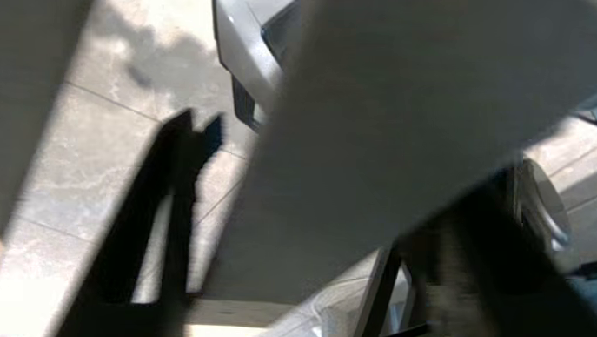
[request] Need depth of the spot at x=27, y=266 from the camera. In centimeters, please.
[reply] 170.6
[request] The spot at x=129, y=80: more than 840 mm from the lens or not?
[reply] yes
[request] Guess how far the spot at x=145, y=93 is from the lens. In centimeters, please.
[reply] 116.2
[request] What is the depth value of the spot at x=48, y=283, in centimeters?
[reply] 177.0
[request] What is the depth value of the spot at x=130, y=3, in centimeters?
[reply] 98.5
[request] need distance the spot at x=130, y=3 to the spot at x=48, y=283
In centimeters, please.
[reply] 115.0
